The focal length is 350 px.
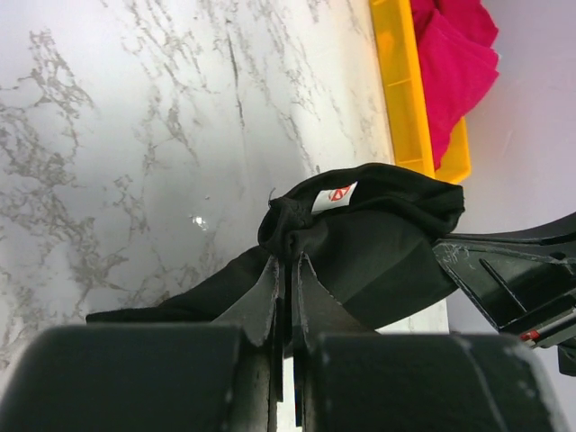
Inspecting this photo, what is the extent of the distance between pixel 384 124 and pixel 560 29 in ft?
1.242

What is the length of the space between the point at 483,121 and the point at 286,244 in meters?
0.725

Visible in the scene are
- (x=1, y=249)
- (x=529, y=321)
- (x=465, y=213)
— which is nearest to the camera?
(x=1, y=249)

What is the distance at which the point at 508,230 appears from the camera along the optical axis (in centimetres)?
72.0

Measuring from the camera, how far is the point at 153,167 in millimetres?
258

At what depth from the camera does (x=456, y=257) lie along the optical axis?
0.246m

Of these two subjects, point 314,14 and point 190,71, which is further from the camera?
point 314,14

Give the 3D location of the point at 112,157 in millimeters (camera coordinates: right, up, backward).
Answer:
(-122, 40, -236)

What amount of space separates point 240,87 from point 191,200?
122mm

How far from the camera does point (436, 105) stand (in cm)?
59.4

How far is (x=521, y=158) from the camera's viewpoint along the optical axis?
0.684 meters

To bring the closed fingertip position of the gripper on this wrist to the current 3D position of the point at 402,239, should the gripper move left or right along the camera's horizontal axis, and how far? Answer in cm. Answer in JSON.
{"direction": "right", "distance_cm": 7.4}

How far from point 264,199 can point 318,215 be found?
0.153 metres

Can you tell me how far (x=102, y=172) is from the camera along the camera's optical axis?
231mm

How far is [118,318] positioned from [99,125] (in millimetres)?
126

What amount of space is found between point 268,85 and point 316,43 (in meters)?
0.119

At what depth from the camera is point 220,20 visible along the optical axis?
31.6cm

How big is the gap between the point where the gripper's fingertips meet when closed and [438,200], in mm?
136

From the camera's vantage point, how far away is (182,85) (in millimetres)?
281

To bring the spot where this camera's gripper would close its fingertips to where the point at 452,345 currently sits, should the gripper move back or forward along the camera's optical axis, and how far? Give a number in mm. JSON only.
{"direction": "back", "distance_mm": 117}

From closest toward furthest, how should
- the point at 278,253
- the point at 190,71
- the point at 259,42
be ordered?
the point at 278,253 < the point at 190,71 < the point at 259,42

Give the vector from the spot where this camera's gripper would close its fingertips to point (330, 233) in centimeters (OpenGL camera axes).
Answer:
(2.2, 1.0, -4.4)

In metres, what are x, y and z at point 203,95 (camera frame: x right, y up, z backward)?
(-0.075, 0.103, -0.297)

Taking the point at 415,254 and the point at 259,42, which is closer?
the point at 415,254

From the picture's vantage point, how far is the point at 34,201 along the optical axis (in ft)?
0.659

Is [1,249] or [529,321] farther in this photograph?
[529,321]

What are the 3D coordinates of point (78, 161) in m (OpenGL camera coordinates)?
(-0.135, 0.035, -0.220)
